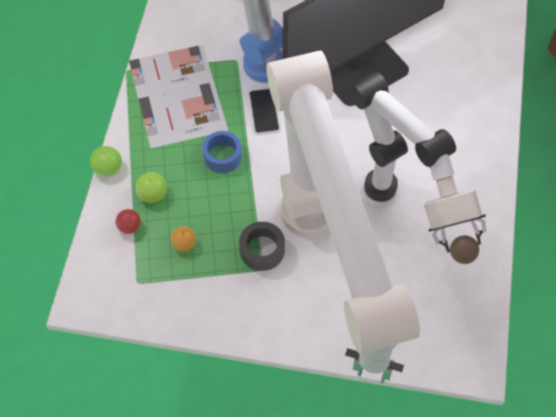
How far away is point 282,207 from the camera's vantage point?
2262mm

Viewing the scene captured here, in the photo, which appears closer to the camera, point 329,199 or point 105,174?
point 329,199

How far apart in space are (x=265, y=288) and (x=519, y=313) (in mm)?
1318

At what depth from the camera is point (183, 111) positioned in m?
2.437

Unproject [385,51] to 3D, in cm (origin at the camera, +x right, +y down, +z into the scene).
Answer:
(29.8, -43.6, 252.3)

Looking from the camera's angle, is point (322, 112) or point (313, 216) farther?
point (313, 216)

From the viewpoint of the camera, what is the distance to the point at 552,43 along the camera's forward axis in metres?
3.660

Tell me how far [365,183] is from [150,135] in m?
0.581

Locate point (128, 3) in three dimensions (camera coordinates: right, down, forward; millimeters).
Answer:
(-631, -861, 3823)

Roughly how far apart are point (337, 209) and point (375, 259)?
0.128 metres

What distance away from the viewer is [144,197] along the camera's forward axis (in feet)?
7.413

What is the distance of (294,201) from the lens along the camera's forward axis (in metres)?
2.141

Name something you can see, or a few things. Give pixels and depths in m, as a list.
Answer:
- phone [263, 112]: 2.428 m

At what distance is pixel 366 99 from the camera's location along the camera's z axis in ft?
6.751

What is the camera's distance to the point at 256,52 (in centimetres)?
237.6

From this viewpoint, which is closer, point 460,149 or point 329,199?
point 329,199

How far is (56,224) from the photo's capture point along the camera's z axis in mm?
3328

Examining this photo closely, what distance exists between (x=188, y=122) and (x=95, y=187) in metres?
0.302
